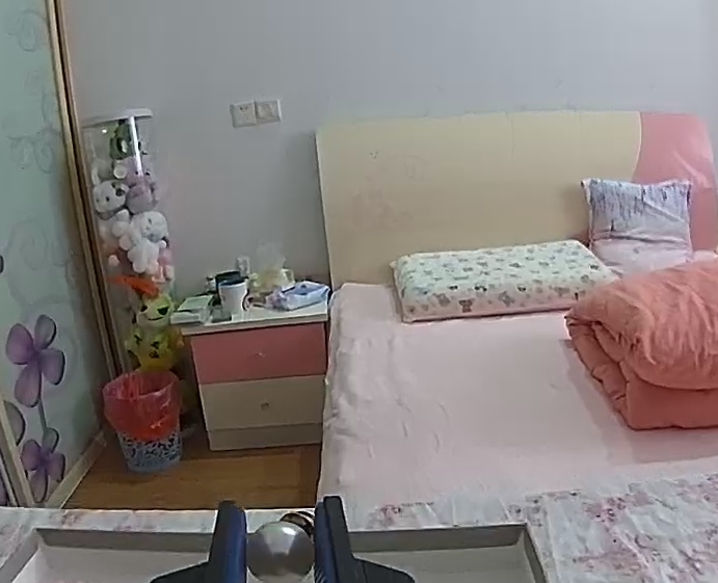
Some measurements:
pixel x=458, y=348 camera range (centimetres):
161
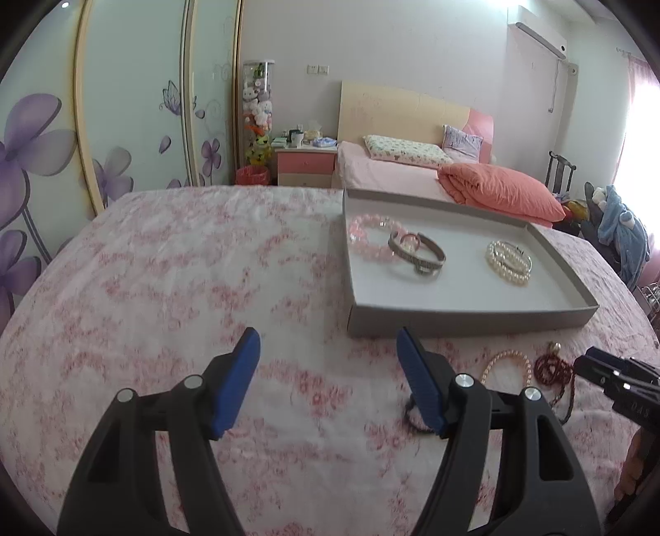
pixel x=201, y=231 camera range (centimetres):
28
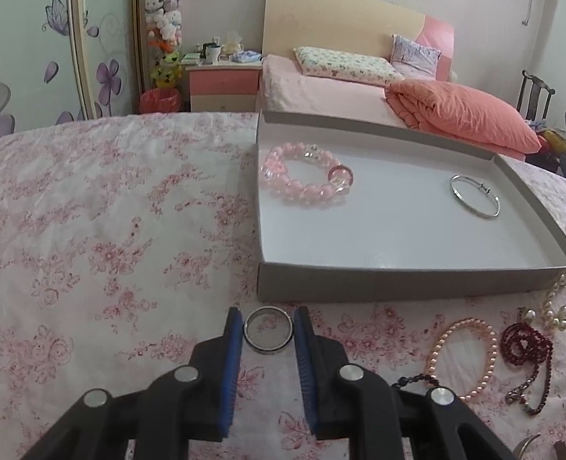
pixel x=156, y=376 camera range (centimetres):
13
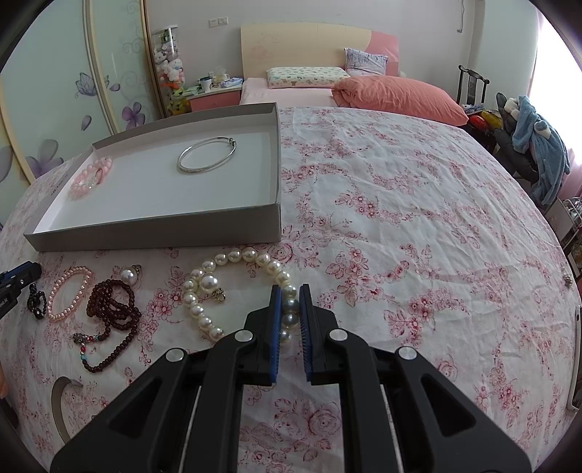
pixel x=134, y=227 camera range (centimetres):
13
